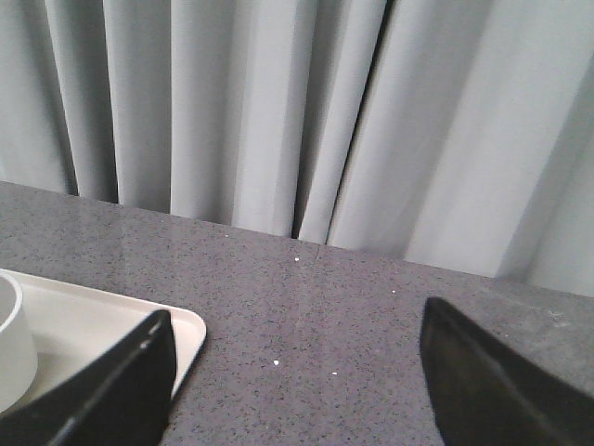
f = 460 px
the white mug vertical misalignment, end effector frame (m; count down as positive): 0.15
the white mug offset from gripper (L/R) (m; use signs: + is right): -0.22
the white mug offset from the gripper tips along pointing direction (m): 0.20
